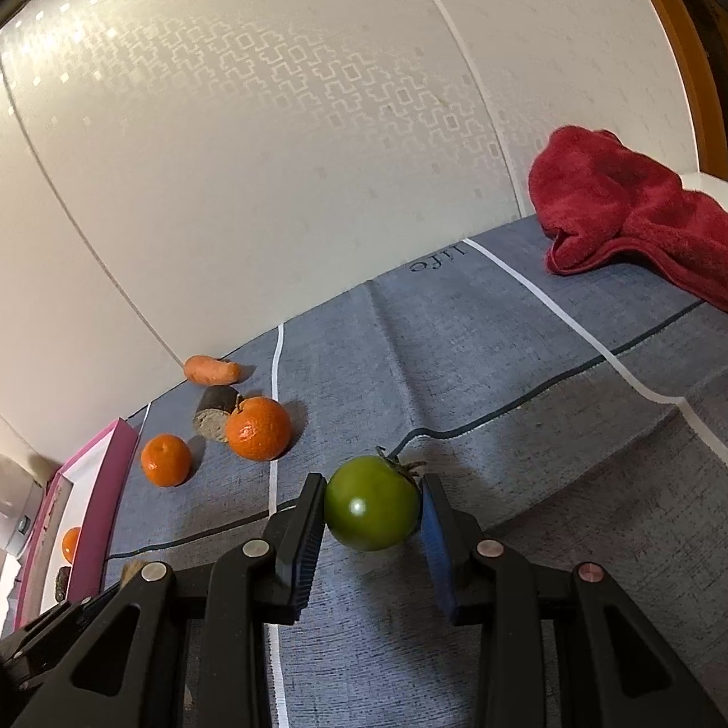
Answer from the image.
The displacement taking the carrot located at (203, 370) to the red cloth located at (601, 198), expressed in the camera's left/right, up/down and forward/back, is 333 millimetres right, 128 millimetres up and 106 millimetres back.
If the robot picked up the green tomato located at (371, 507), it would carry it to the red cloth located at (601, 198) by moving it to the right in the frame.
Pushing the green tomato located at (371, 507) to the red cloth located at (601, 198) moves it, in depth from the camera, farther
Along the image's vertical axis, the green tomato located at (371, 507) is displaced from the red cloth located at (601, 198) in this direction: down.
